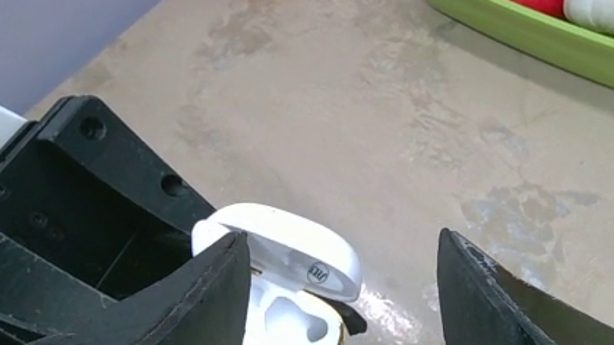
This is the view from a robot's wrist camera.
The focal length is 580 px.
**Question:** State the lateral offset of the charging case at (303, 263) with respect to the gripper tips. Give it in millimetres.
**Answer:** Left: 11 mm.

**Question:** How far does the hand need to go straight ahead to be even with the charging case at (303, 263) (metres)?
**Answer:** 0.006 m.

